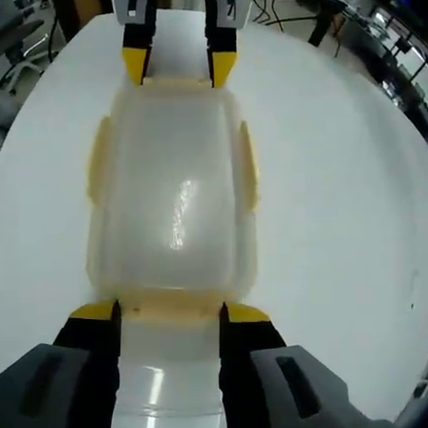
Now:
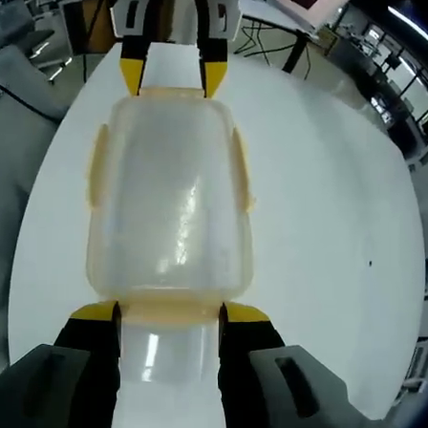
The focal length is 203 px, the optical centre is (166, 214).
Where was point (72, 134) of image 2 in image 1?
[15, 152]
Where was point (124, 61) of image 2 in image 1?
moved
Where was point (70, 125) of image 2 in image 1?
[15, 138]
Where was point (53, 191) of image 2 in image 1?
out of view
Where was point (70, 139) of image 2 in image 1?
[12, 162]
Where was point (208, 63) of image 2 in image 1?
moved
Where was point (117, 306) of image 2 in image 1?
on the gripper
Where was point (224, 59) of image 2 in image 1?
moved
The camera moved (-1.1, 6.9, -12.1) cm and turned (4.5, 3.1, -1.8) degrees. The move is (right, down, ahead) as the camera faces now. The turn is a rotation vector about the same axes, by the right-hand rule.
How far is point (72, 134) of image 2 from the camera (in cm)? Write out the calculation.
Match in image 1: (15, 152)
Lens distortion: too large to triangulate
Depth ≈ 27.3 cm
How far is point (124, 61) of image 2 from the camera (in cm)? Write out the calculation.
Match in image 1: it moved, so can't triangulate
Depth ≈ 13.8 cm
